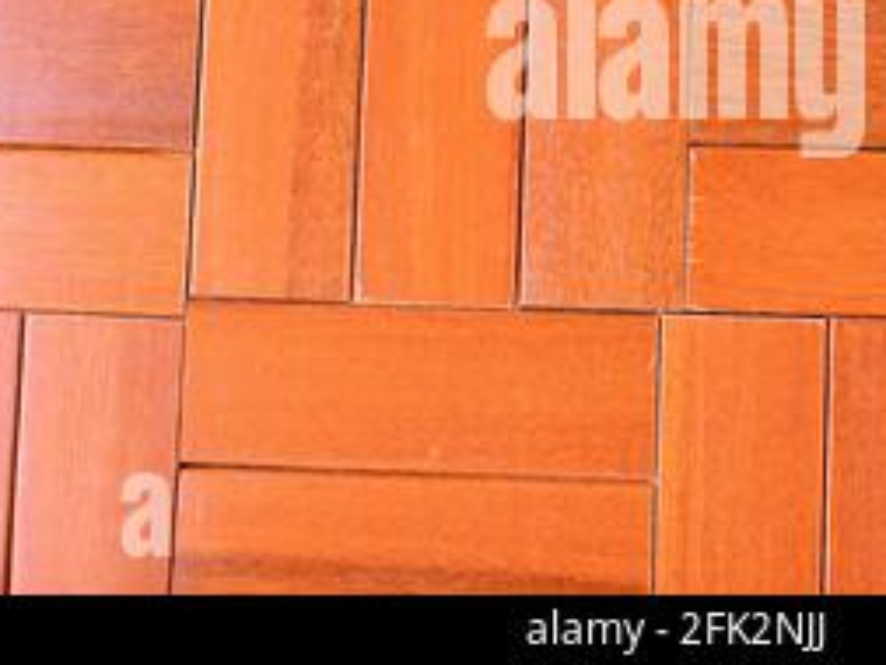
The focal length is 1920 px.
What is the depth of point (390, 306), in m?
0.867
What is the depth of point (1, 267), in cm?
87.1
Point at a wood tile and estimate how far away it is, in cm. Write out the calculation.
Position in the image: (411, 537)
Edge pixels: (180, 533), (649, 540)
Size in the image = √((649 − 180)² + (540 − 533)²) = 469 px
Real size ≈ 21.0 cm
Distance = focal length × real size / size in the image = 1920 × 21.0 / 469 = 86.0 cm
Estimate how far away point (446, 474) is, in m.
0.861
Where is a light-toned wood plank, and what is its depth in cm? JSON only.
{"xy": [281, 68], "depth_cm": 87.5}
